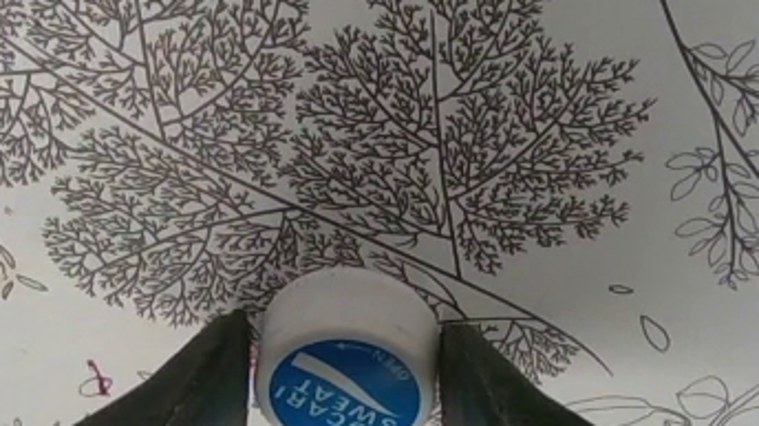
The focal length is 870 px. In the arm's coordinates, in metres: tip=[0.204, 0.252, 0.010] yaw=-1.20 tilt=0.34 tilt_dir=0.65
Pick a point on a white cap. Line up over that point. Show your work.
White cap: pixel (345, 360)
Where the gripper would land: (342, 337)
Gap right in the image ≈ 0.002 m
Gap up in the image ≈ 0.007 m (measured parallel to the ground, though from here the point appears below the landing spot)
Image right, in the arm's axes = (cos(yaw), sin(yaw)) = (cos(-1.20), sin(-1.20)) = (0.362, -0.932)
Image up, in the arm's axes = (-sin(yaw), cos(yaw)) = (0.932, 0.362)
Move = gap right × image right + gap up × image up = 0.002 × (0.362, -0.932) + 0.007 × (0.932, 0.362) = (0.007, 0.001) m
New position = tip + move = (0.204, 0.252) + (0.007, 0.001) = (0.211, 0.253) m
Length of the move = √(0.007² + 0.001²) = 0.007 m
Lined up before moving (within 0.02 m)? 0.007 < 0.02, so yes
